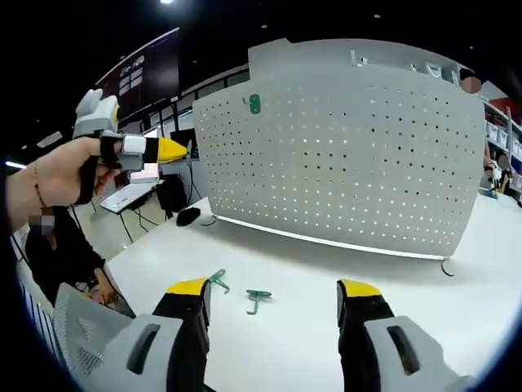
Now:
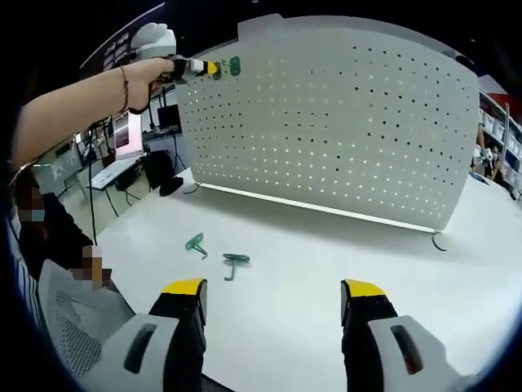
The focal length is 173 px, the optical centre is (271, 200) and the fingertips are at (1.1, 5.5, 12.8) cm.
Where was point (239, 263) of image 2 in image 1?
[261, 299]
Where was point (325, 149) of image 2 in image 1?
[341, 188]
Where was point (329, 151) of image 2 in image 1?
[345, 191]
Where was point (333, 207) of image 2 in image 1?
[349, 242]
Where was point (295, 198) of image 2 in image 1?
[312, 235]
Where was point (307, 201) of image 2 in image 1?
[323, 237]
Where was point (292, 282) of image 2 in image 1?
[312, 316]
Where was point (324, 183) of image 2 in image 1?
[340, 221]
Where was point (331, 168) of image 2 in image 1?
[347, 207]
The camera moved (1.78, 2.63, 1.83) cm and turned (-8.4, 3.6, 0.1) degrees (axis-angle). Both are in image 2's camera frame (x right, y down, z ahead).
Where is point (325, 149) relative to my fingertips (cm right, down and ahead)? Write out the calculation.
Same point in image 1: (341, 188)
Lens distortion: too large to triangulate
Depth by eye ≈ 29.8 cm
Right of the camera ≈ 10.1 cm
Down from the camera ≈ -9.5 cm
Offset = (right, down, depth) - fingertips = (10.1, -9.5, 29.8) - (1.1, 5.5, 12.8) = (9.0, -15.0, 17.0) cm
If I closed now, would that point be between the fingertips? no
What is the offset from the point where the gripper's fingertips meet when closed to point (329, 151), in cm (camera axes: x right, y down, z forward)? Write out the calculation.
Same point in image 1: (345, 191)
Lens distortion: too large to triangulate
Depth by eye ≈ 29.8 cm
Right of the camera ≈ 10.7 cm
Down from the camera ≈ -9.1 cm
Offset = (right, down, depth) - fingertips = (10.7, -9.1, 29.8) - (1.1, 5.5, 12.8) = (9.6, -14.6, 17.0) cm
If I closed now, would that point be between the fingertips? no
